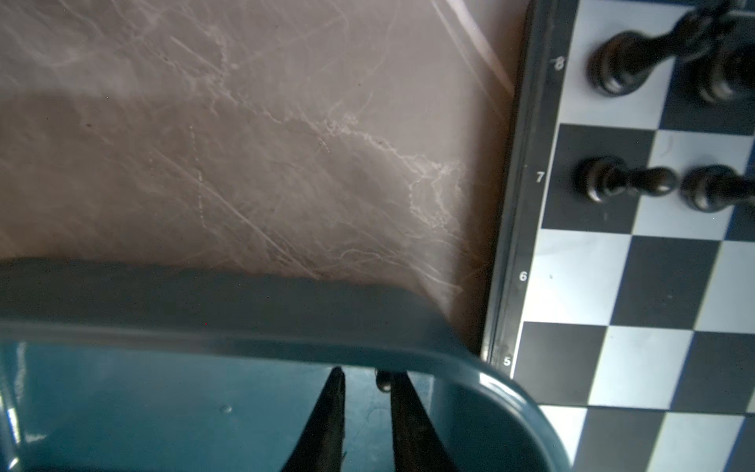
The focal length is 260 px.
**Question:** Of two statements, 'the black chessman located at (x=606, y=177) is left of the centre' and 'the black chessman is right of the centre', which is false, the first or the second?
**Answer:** The first.

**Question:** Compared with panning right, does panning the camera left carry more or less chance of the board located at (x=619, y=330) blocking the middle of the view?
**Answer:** Less.

